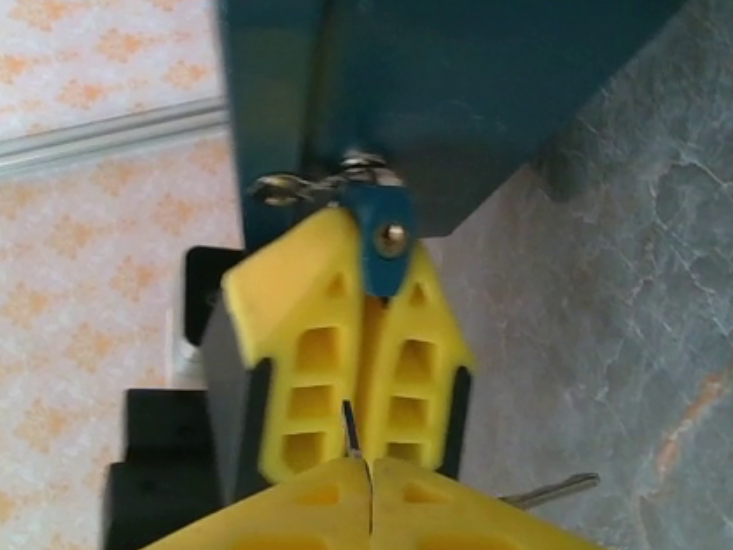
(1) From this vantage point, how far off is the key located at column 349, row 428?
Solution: ~6.2 inches
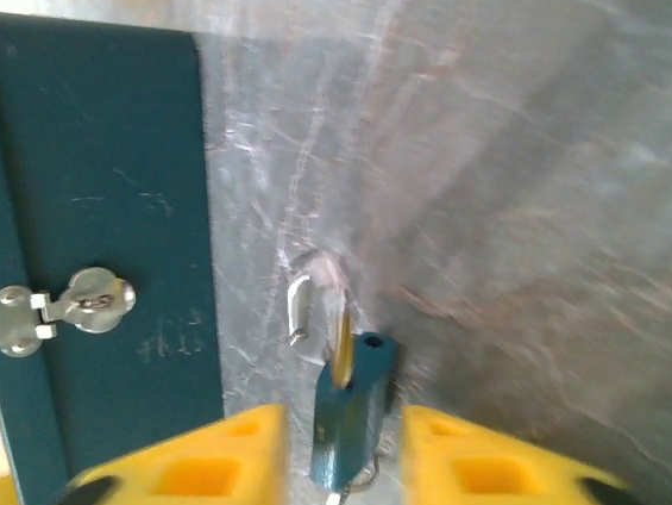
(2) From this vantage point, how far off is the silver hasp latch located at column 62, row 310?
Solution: ~5.8 inches
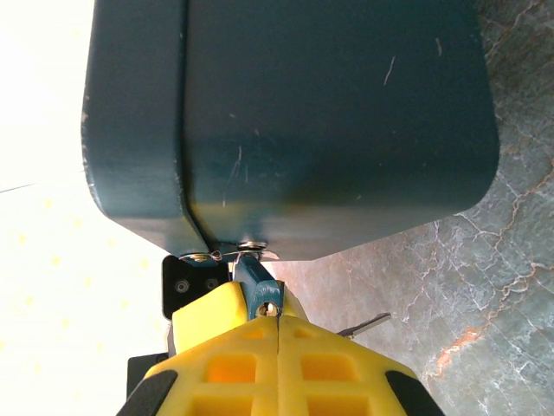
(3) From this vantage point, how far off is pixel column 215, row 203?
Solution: ~2.6 inches
